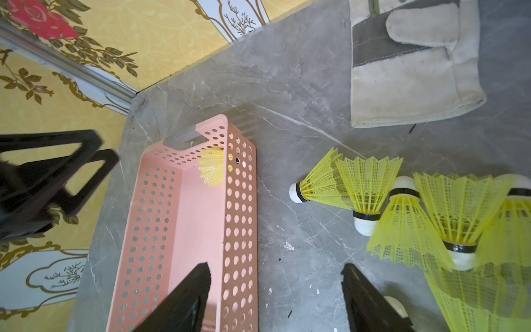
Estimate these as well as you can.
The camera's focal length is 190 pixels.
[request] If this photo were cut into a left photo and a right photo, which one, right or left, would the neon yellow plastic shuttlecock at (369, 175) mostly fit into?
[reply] right
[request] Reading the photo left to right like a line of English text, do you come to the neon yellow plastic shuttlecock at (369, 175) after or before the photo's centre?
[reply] after
